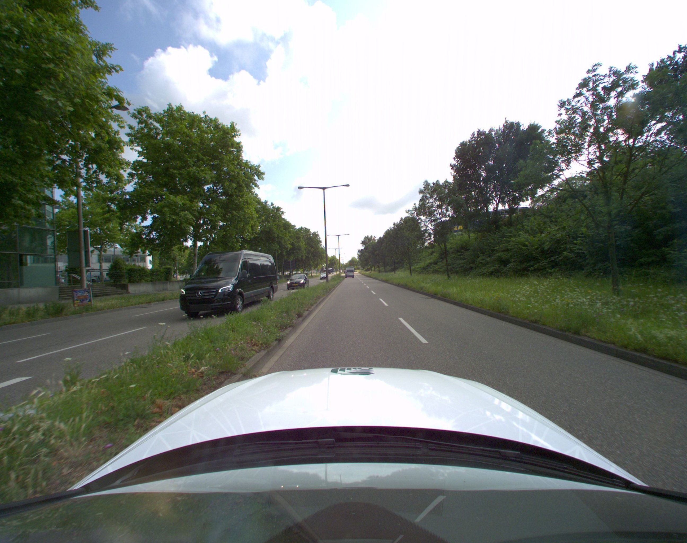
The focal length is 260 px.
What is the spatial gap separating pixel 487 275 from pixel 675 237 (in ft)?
33.3

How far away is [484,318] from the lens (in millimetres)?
8022

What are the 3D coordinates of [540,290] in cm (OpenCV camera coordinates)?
(828, 86, 1111)

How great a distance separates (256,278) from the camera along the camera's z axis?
39.0 ft

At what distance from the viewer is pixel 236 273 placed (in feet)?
41.7

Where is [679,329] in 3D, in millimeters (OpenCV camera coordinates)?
(5702, 1019, 4419)

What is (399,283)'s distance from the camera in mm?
25565

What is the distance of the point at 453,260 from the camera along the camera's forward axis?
1311 inches

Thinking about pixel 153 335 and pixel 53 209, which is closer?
pixel 153 335

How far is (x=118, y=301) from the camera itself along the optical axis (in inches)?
642

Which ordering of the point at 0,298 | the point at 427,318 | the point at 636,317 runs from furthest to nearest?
the point at 0,298, the point at 427,318, the point at 636,317

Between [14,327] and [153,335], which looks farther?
[14,327]

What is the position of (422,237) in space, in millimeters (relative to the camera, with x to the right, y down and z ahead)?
(6654, -2880, 23104)

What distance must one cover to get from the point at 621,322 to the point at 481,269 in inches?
619

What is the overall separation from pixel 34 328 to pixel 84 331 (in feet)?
11.9

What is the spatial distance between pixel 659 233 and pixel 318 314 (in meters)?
13.9

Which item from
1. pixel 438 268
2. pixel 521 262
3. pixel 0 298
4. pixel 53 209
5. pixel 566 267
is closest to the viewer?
pixel 0 298

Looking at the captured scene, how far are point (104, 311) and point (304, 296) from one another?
10441 mm

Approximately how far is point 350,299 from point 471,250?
16987mm

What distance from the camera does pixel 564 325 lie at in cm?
578

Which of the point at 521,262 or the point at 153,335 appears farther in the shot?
the point at 521,262

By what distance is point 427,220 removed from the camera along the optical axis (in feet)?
73.7

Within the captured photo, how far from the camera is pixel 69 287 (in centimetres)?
2131
